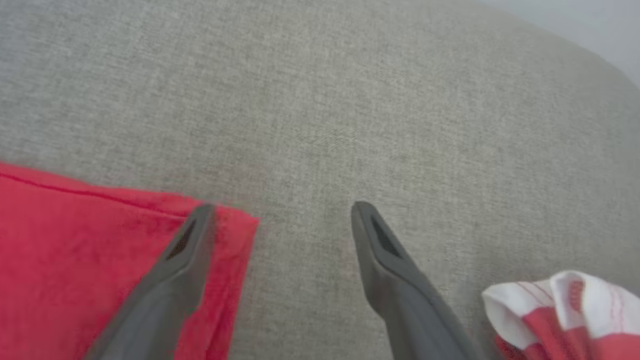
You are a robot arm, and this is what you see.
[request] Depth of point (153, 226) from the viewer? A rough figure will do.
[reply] 0.11 metres
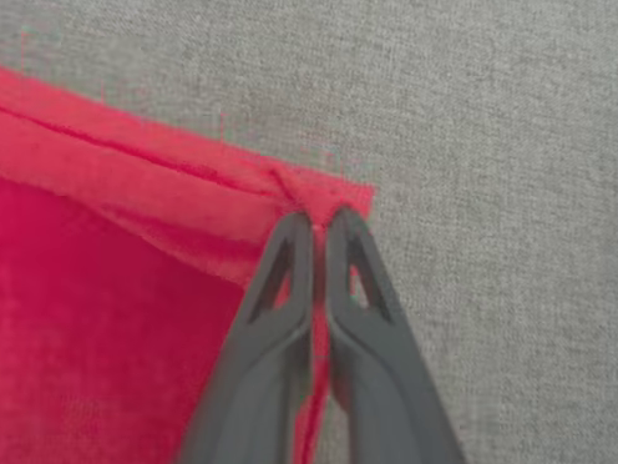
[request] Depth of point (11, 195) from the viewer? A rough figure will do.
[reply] 0.14 metres
